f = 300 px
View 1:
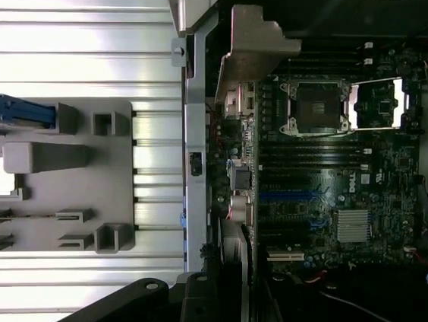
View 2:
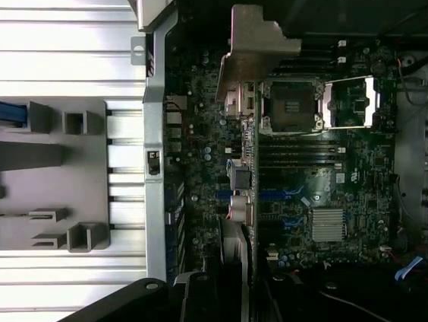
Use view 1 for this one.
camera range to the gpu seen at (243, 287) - 0.124 meters
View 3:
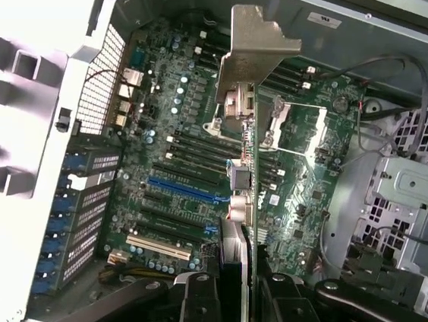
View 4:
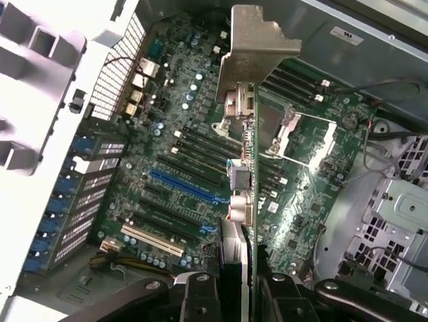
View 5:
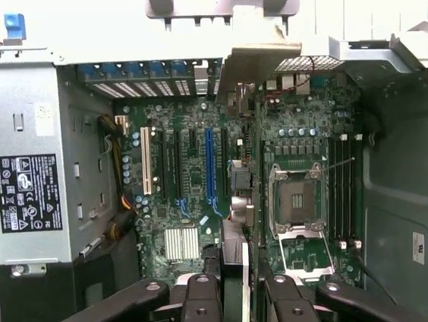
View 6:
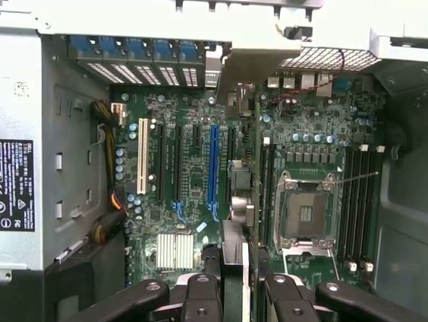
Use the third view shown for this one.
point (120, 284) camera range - 0.353 meters
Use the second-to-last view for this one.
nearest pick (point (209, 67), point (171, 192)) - point (209, 67)
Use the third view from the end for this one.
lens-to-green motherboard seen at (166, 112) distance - 0.395 meters
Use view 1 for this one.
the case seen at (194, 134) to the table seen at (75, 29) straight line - 0.285 meters
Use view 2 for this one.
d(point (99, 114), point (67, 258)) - 0.209 meters
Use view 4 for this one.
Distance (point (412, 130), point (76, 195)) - 0.441 meters
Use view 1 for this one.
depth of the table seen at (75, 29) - 0.412 meters
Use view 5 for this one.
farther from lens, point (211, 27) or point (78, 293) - point (211, 27)
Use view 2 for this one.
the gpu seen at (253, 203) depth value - 0.138 meters
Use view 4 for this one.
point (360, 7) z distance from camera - 0.245 meters
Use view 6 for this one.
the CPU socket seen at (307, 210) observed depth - 0.362 meters
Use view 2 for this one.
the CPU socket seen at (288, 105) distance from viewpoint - 0.397 meters
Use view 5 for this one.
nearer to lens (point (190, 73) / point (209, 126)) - point (190, 73)
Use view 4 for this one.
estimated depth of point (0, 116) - 0.405 meters
